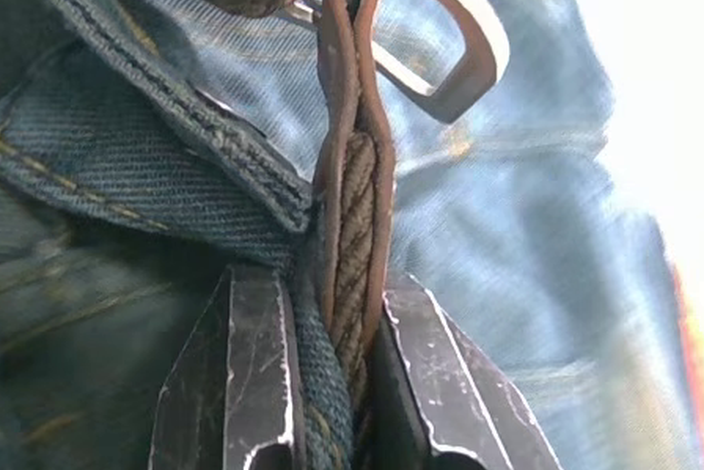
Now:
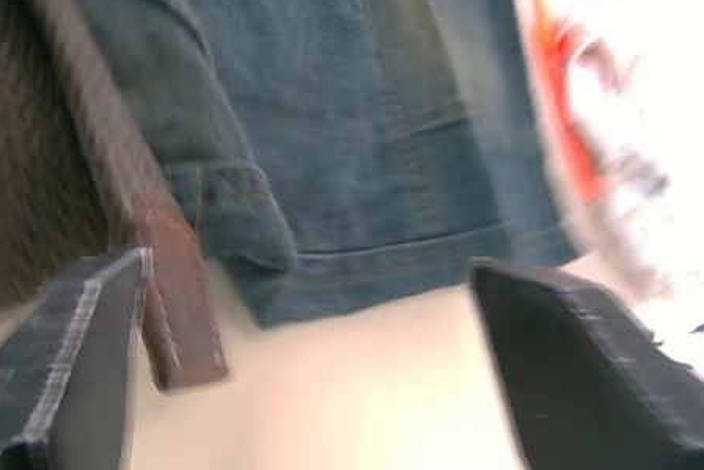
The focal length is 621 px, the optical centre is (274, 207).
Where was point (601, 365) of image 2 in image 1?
on the gripper
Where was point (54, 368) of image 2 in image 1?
on the gripper
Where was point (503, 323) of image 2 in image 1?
on the gripper
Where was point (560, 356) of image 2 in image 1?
on the gripper
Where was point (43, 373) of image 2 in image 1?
on the gripper
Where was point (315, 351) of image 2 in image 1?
out of view
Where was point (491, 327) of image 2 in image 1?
on the gripper
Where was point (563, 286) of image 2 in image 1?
on the gripper
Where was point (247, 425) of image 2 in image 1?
out of view
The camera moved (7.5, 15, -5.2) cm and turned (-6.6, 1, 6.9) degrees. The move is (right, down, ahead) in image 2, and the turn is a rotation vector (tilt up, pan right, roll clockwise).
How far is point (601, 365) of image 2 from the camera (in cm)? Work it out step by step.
Match in image 1: it moves with the camera, so can't triangulate
Estimated depth ≈ 6.8 cm
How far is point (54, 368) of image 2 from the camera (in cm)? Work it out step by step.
Match in image 1: it moves with the camera, so can't triangulate
Estimated depth ≈ 6.4 cm
